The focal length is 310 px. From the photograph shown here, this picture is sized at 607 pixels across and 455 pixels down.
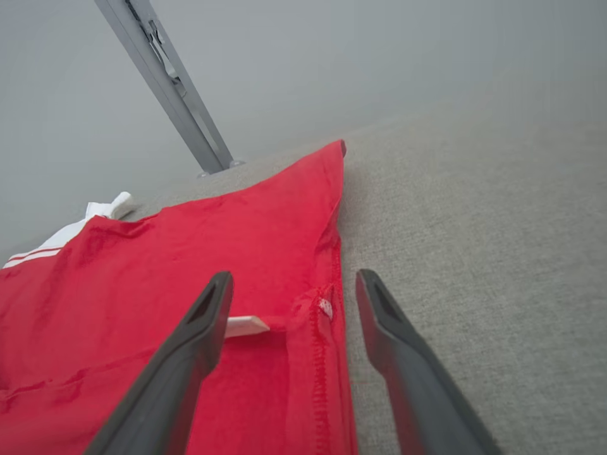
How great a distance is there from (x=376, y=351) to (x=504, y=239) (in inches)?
4.80

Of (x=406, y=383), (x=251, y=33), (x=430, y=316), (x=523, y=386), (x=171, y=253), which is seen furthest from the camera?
(x=251, y=33)

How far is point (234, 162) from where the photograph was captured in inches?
26.00

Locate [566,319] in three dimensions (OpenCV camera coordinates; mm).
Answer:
(110, 38, 129)

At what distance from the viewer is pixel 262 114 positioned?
592 millimetres

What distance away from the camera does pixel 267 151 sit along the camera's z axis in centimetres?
64.2

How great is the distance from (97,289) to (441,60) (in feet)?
1.883

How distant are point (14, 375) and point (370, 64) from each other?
583 mm

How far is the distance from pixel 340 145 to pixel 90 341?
21.1 centimetres

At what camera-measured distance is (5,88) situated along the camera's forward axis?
537 mm

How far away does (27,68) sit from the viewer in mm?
517

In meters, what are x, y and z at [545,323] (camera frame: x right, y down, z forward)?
(0.102, 0.040, 0.130)

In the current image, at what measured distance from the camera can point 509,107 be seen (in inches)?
10.44

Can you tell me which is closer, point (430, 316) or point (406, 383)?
point (406, 383)

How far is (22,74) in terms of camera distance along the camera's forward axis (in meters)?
0.523

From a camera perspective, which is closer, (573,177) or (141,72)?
(573,177)

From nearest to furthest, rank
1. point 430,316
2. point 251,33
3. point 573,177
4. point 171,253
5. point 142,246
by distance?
point 430,316, point 573,177, point 171,253, point 142,246, point 251,33

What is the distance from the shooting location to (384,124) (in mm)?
314

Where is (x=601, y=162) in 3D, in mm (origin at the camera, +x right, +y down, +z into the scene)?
(176, -39, 189)

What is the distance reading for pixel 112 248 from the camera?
0.271 metres

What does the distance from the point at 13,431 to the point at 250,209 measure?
0.618 ft

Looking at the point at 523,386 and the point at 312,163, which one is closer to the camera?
the point at 523,386

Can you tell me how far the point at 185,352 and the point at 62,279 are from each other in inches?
10.26
